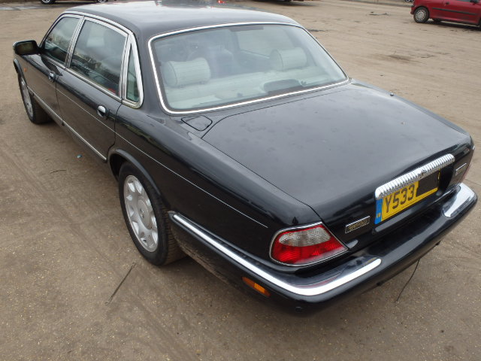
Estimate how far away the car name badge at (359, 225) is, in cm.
154.6
